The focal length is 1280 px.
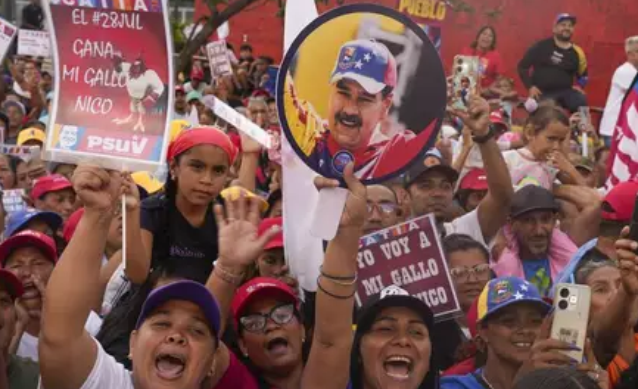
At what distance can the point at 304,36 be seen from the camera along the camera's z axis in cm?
456

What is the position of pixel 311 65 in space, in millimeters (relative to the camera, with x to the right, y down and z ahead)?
(-26, -459, 4580)

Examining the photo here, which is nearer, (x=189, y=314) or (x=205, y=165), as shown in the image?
(x=189, y=314)

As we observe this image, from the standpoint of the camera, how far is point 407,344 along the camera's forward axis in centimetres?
435

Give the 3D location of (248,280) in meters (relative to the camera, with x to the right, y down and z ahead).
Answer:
(-0.31, 0.38, 5.62)

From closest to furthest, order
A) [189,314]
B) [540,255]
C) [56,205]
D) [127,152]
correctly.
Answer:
[189,314], [127,152], [540,255], [56,205]

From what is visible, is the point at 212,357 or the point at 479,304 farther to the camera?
the point at 479,304

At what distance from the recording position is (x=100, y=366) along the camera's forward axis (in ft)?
12.9

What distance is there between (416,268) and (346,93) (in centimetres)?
111

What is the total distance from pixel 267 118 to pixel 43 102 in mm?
3964

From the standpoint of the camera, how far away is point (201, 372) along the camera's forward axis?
4008 mm

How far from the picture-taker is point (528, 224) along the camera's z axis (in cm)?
655

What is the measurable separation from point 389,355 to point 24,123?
1032 cm

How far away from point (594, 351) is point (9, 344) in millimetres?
2253

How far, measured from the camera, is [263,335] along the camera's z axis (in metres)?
4.90

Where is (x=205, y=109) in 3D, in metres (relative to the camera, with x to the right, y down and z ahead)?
(-1.14, -0.85, 12.98)

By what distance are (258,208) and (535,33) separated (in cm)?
1580

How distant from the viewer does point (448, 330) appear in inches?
220

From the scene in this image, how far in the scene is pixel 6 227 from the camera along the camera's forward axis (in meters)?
7.16

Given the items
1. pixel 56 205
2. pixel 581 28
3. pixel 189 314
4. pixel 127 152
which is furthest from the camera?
pixel 581 28

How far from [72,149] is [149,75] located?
467mm

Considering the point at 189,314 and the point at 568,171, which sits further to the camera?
the point at 568,171

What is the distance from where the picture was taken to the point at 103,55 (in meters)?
5.12
